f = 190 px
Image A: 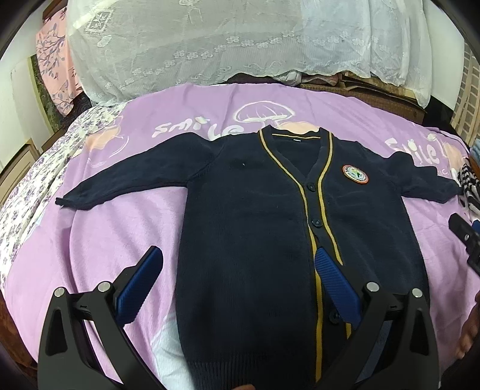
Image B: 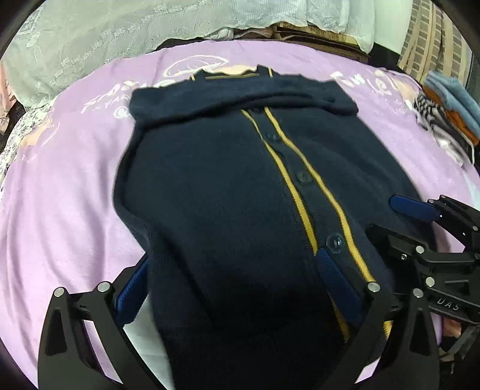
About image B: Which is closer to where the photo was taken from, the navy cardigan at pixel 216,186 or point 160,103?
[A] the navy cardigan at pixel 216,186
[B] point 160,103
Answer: A
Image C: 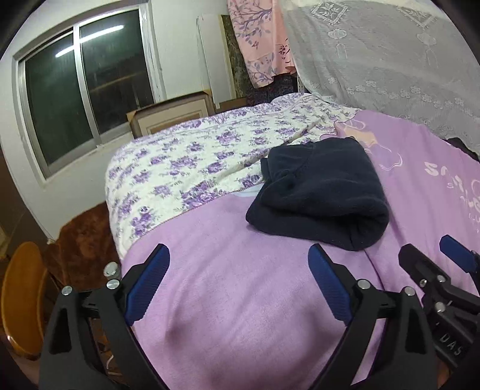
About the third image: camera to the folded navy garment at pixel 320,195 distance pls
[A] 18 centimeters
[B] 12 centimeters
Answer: A
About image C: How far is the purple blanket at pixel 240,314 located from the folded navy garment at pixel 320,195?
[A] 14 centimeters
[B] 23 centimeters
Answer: A
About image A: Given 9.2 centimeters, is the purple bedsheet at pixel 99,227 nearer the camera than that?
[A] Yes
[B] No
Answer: B
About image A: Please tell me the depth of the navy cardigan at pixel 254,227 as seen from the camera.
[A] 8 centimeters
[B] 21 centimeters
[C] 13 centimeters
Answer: B
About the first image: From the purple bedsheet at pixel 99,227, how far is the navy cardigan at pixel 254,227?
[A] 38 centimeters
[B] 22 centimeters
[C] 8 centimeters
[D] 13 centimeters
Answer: B
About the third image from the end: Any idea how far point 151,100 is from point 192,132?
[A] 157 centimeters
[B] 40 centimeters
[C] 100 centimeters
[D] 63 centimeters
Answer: B
